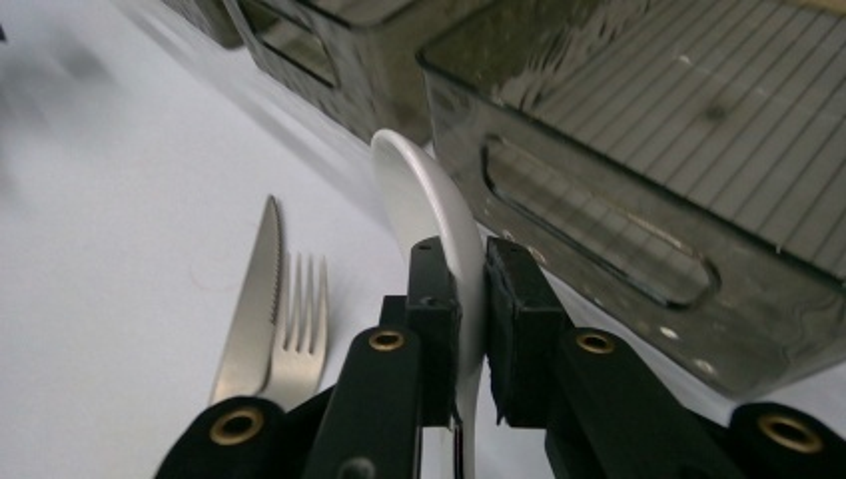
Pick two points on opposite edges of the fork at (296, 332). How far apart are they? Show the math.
True size ≈ 2.3 cm
Edge pixels: (275, 329), (327, 337)
Size in the image = √((327 − 275)² + (337 − 329)²) = 53 px
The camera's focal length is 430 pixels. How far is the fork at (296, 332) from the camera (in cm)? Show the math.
Depth = focal length × true size / size in the image = 430 × 2.3 / 53 = 18.7 cm
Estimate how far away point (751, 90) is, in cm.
22.4
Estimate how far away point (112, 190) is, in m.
0.246
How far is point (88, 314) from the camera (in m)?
0.204
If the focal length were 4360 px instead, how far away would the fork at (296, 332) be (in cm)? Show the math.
Depth = focal length × true size / size in the image = 4360 × 2.3 / 53 = 189.2 cm
